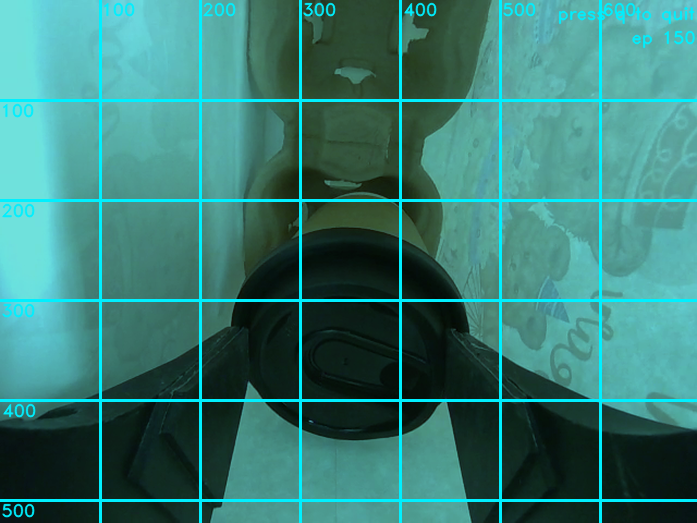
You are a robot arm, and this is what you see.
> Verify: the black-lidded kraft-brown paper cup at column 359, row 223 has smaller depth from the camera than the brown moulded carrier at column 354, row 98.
yep
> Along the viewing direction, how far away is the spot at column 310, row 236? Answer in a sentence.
It's about 5.6 inches away.
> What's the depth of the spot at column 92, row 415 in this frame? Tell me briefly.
Somewhere near 2.6 inches.
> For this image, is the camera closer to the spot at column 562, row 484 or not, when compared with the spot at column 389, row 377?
yep
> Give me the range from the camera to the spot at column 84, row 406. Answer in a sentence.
The camera is 2.9 inches from the spot at column 84, row 406.
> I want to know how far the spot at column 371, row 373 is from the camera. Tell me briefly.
Roughly 5.7 inches from the viewpoint.
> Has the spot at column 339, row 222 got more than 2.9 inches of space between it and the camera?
yep
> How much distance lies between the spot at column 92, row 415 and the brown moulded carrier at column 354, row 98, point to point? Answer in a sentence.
It's about 6.4 inches.
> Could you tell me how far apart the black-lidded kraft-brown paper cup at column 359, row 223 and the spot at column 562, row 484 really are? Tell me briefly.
Looks like 4.1 inches.
